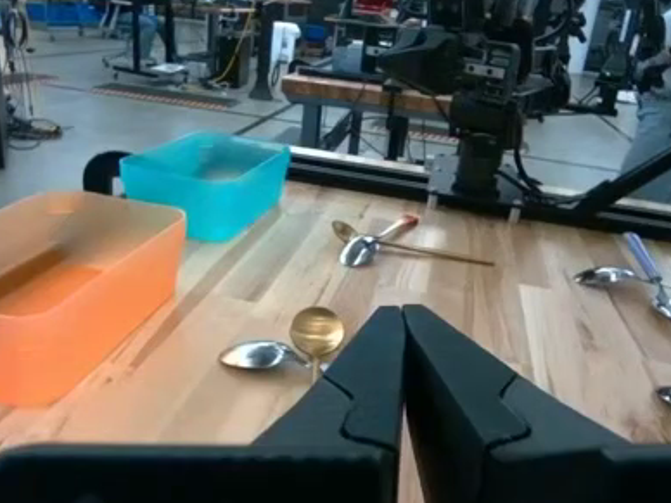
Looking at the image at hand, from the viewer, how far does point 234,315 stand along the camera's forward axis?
45.0 cm

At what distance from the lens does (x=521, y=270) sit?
1.890 feet

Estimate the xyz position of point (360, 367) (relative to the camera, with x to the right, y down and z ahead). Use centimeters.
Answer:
(0.3, 1.6, 7.7)

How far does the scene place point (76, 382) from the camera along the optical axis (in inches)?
14.09

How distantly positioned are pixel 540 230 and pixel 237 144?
39.9 centimetres

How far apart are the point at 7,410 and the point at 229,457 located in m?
0.36

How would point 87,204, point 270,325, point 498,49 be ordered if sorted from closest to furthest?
point 270,325 → point 87,204 → point 498,49

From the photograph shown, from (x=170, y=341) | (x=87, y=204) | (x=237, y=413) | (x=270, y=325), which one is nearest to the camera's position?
(x=237, y=413)

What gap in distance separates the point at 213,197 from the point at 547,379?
0.34 metres

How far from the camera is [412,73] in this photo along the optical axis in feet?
1.75

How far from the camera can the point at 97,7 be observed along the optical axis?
5.16 metres

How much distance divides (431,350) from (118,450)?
2.22 inches

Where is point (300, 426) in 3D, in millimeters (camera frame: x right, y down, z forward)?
(-4, 19, 62)

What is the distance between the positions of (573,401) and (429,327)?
340mm

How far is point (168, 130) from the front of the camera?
13.147 ft

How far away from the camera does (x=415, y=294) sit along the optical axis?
0.51 metres

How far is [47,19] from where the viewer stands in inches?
205.18

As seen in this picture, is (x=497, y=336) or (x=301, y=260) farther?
(x=301, y=260)

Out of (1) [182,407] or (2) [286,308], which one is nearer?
(1) [182,407]

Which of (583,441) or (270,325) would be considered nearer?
(583,441)

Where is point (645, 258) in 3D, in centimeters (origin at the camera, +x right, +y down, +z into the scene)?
(32.5, 0.7, 57.4)

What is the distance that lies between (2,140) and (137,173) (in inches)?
127.01

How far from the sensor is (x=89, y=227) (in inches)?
19.30
